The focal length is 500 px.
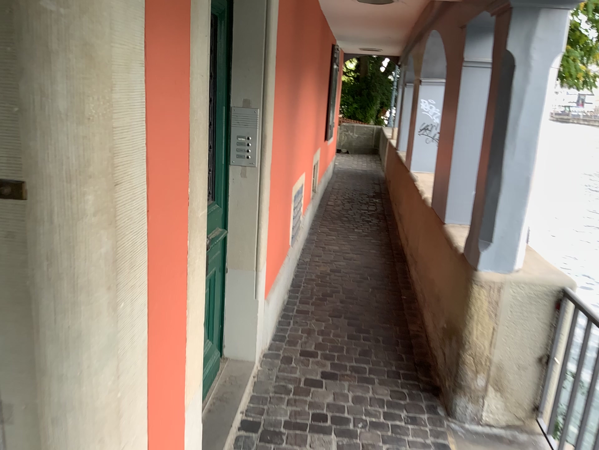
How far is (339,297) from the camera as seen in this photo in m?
3.67

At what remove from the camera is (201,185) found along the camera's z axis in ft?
4.64

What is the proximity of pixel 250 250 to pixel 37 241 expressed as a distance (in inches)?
70.4

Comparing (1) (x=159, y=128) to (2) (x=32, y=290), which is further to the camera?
(1) (x=159, y=128)

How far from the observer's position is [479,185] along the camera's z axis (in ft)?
7.21

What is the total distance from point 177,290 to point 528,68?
1.67 m

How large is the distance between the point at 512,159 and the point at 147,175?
166cm

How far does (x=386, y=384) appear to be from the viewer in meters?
2.62

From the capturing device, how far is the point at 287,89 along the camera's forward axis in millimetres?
3098

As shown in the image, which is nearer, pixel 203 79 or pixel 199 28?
pixel 199 28

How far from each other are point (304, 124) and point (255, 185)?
1550mm

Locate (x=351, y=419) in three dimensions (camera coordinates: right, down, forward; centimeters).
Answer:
(26, 90, 231)

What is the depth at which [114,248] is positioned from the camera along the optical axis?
874 millimetres

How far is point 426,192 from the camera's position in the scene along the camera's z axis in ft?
13.3

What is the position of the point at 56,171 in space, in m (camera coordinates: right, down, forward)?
(-0.35, -0.08, 0.74)

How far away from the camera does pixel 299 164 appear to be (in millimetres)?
3961

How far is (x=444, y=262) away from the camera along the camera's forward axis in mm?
2750

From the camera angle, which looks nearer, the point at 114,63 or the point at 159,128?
the point at 114,63

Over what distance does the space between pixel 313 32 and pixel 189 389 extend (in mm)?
3163

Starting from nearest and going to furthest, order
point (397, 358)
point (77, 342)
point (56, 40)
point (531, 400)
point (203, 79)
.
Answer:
1. point (56, 40)
2. point (77, 342)
3. point (203, 79)
4. point (531, 400)
5. point (397, 358)

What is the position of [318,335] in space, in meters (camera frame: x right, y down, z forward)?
(0.15, 0.68, 3.09)

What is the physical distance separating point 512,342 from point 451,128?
1.28 meters

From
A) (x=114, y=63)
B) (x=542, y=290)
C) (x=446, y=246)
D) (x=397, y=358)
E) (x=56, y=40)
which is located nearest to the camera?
(x=56, y=40)
